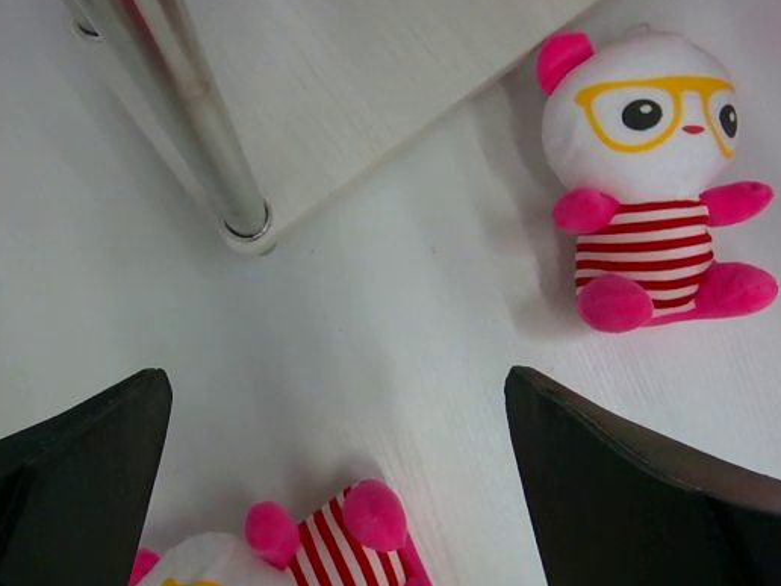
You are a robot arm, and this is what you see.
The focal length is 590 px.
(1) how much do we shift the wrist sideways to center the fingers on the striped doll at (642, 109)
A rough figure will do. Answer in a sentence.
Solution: Lining my fingers up with the striped doll at (642, 109) takes a sideways move of 0.18 m to the right.
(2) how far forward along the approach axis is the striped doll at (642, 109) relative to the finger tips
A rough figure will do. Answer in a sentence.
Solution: The forward offset of the striped doll at (642, 109) from the gripper's fingertips along the gripper's axis is 0.23 m.
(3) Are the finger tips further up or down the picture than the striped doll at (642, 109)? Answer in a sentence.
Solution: The finger tips are further down in the picture.
